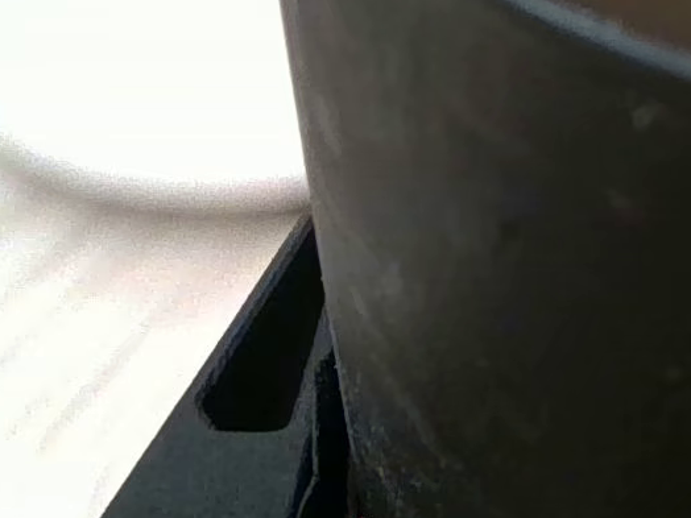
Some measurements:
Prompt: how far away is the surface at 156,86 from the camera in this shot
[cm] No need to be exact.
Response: About 29 cm.

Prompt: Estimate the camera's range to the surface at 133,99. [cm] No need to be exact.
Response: About 30 cm.

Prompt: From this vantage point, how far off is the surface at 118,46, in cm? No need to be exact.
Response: About 29 cm.

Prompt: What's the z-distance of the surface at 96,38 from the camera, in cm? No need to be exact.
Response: About 29 cm.

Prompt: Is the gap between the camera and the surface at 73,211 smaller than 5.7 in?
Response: No.

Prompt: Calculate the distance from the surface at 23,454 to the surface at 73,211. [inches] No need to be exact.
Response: About 4 in.

